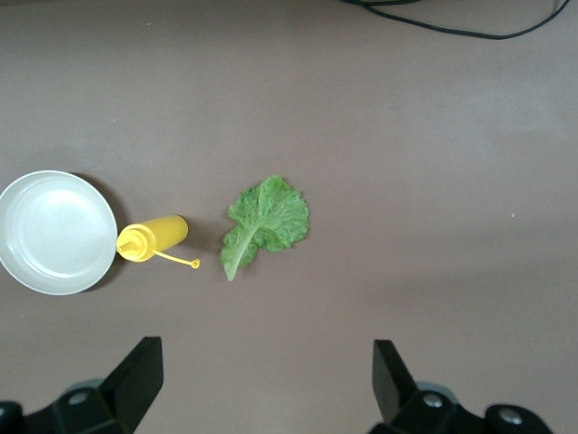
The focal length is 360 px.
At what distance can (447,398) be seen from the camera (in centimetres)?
10.5

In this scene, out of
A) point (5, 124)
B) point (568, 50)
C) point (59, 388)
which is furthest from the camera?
point (59, 388)

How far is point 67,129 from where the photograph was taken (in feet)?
1.88

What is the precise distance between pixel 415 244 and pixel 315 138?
23.5cm

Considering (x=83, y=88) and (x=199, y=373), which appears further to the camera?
(x=199, y=373)

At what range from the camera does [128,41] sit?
0.55 meters

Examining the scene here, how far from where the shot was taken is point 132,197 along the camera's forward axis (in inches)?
22.90

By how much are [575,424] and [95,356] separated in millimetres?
827

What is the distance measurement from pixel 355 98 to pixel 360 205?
0.17 meters

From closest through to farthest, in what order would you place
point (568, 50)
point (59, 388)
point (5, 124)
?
point (568, 50), point (5, 124), point (59, 388)

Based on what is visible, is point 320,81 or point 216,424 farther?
point 216,424

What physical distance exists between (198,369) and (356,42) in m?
0.59

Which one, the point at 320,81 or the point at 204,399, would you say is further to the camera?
the point at 204,399

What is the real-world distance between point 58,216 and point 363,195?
49.1cm

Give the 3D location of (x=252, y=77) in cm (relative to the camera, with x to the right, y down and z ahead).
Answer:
(-5.6, -21.5, 55.5)

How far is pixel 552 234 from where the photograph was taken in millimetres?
569

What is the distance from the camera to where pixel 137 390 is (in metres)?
0.13

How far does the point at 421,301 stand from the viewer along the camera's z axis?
58.8 centimetres

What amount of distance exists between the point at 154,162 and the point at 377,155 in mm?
352

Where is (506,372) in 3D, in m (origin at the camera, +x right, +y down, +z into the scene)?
(0.368, 0.264, 0.597)

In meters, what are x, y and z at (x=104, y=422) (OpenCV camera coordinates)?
(-0.048, 0.054, 0.094)

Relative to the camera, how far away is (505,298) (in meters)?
0.58

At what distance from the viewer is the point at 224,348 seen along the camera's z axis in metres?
0.61
